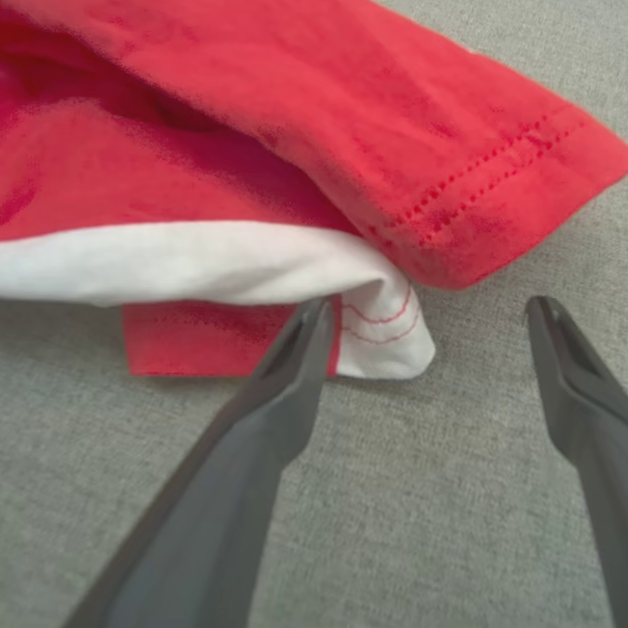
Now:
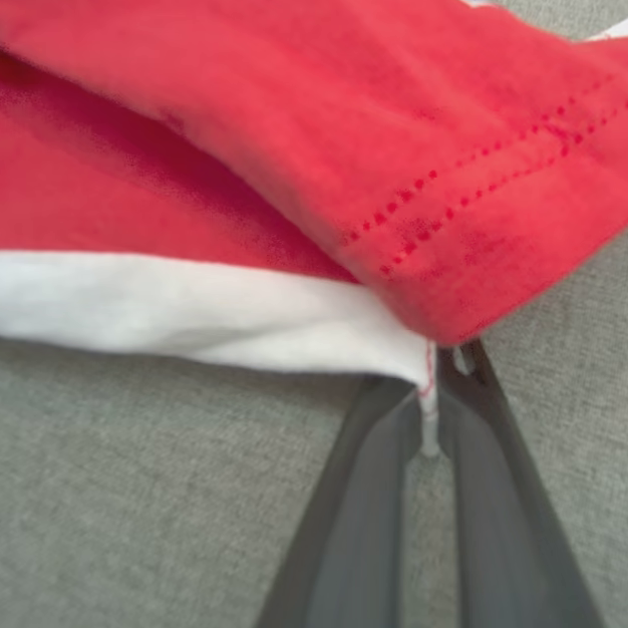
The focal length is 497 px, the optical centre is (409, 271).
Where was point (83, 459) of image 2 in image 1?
[26, 482]
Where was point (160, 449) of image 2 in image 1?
[94, 471]
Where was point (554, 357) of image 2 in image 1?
[432, 387]
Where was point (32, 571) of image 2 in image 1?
out of view
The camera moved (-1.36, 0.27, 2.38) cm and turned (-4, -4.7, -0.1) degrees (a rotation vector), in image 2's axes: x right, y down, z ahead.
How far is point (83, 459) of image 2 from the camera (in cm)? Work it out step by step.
In image 1: (26, 482)
Lens distortion: too large to triangulate
Depth by eye ≈ 9.6 cm
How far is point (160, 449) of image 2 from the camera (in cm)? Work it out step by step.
In image 1: (94, 471)
Lens distortion: small
Without the rotation = (94, 471) rotated by (4, 4.7, 0.1) degrees = (155, 423)
Parallax in y = 423 - 449 = -26 px
Pixels from centre = 423 - 271 = 152 px
Depth = (focal length * move down - pixels from centre * move ahead) / parallax = (497 * 0.27 - 152 * 2.38) / (-26) = (134.19 - 361.76) / (-26) = -227.57 / (-26) = 8.8 cm
